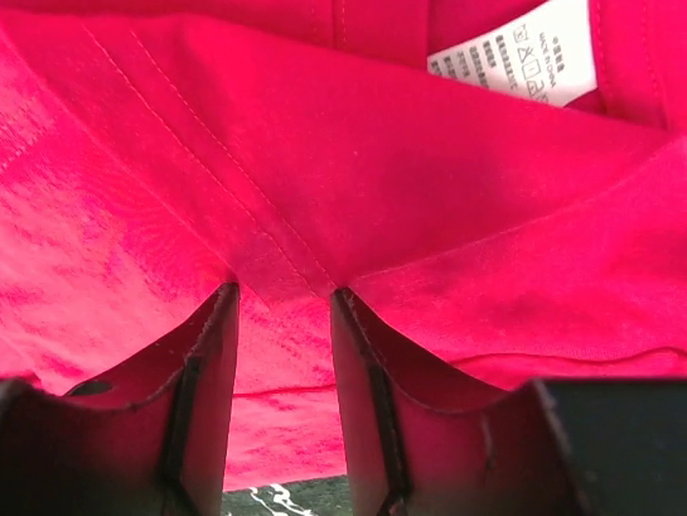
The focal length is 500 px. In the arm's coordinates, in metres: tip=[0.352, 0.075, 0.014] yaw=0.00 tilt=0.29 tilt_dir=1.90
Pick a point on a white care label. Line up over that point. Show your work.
White care label: at (516, 51)
Spot straight below the gripper: (282, 296)
Gap right in the picture ≈ 0.051 m
Gap up in the picture ≈ 0.073 m
Picture right, in the arm's axes = (cos(yaw), sin(yaw)) = (cos(0.00), sin(0.00)) = (1.000, 0.000)
Picture up, in the arm's axes = (-sin(yaw), cos(yaw)) = (0.000, 1.000)
Move = gap right × picture right + gap up × picture up = 0.051 × (1.000, 0.000) + 0.073 × (0.000, 1.000) = (0.051, 0.073) m
New position = tip + move = (0.352, 0.075) + (0.051, 0.073) = (0.403, 0.148) m
Length of the move = √(0.051² + 0.073²) = 0.089 m
Lined up before the move (within 0.02 m)? 0.089 ≥ 0.02, so no
